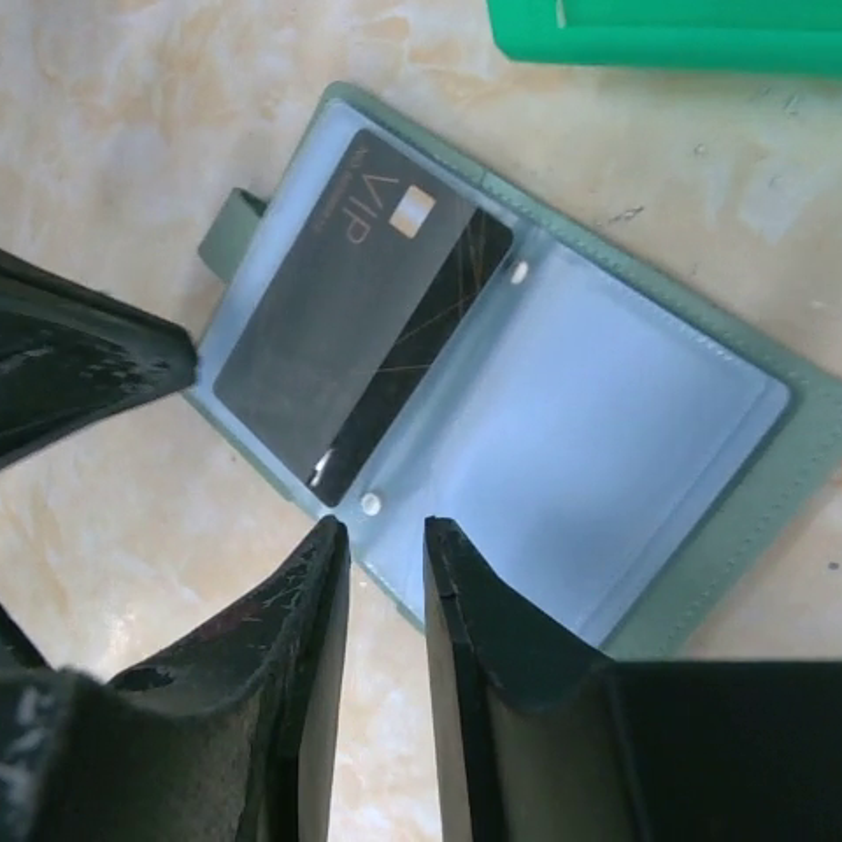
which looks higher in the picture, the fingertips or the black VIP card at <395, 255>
the black VIP card at <395, 255>
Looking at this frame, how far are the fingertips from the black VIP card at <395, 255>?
7.5 cm
